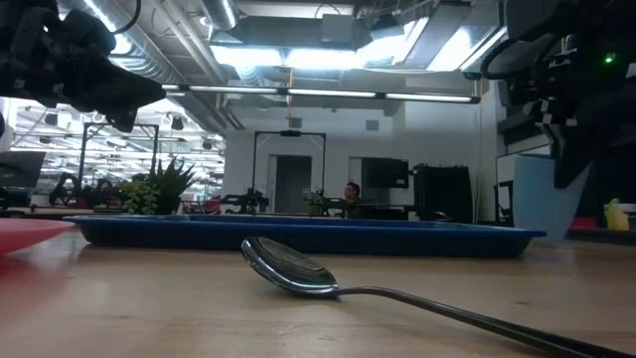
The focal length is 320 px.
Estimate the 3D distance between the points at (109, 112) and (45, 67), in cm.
9.6
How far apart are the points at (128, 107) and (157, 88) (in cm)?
5.1
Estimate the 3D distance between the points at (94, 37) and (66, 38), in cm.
3.2
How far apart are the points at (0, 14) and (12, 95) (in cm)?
8.9
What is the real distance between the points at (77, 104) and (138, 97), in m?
0.070
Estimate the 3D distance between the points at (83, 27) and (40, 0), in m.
0.072
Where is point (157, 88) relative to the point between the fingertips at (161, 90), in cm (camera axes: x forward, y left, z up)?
-0.9, 0.0, 0.1
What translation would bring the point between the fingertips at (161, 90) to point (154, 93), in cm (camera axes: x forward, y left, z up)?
0.3, 1.0, -0.3
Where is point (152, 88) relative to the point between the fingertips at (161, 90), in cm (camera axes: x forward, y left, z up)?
-1.1, 0.5, 0.1
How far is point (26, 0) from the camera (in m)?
0.375
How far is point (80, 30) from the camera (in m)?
0.376
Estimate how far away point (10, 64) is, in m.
0.357
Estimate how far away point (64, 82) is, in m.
0.360
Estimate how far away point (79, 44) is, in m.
0.381
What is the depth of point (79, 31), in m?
0.375
